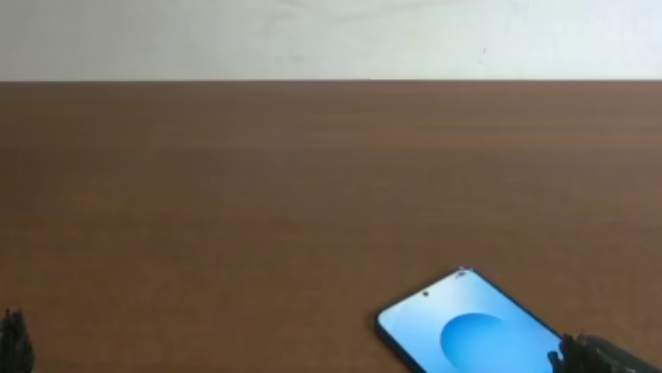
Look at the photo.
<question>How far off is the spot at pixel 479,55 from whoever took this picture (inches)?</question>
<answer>23.8 inches.</answer>
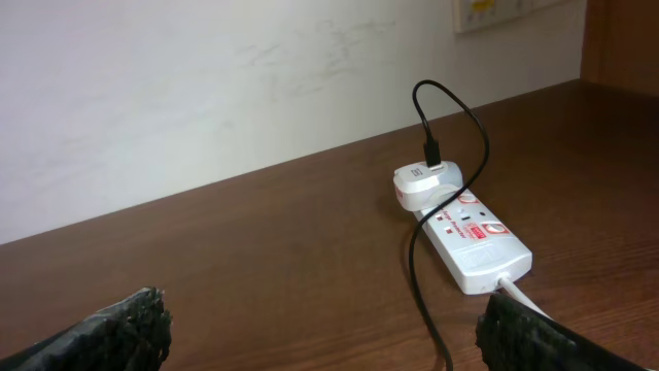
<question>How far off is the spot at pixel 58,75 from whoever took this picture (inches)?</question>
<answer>20.2 inches.</answer>
